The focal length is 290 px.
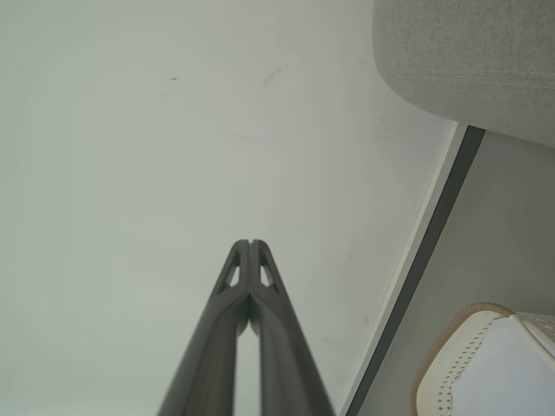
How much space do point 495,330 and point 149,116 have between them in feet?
2.140

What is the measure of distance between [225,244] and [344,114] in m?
0.347

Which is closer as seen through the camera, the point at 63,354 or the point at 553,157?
the point at 553,157

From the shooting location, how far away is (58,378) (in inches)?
28.27

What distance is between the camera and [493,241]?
558 mm

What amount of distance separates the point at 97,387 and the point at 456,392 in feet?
2.972

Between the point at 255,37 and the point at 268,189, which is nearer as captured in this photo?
the point at 255,37

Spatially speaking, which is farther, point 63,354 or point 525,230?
point 63,354

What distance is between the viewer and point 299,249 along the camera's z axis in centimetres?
65.4

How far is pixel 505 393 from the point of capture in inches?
16.59

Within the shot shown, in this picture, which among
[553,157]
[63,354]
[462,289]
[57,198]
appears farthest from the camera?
[63,354]

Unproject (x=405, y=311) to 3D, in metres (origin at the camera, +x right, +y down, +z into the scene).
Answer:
(0.341, 0.276, 0.779)

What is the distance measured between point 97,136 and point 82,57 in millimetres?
126

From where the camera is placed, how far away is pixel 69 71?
45.0 cm

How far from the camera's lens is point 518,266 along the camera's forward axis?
1.659 ft

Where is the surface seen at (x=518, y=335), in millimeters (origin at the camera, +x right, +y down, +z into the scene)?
(341, 180, 407)

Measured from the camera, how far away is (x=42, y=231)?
1.801ft

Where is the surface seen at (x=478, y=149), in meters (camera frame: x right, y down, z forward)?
(0.401, -0.116, 0.611)

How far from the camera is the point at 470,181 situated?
2.050 feet

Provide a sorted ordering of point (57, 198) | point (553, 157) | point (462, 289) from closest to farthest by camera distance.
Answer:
point (553, 157) < point (57, 198) < point (462, 289)

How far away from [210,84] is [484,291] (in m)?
0.633

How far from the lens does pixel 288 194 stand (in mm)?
595

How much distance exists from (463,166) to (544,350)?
40.7 centimetres
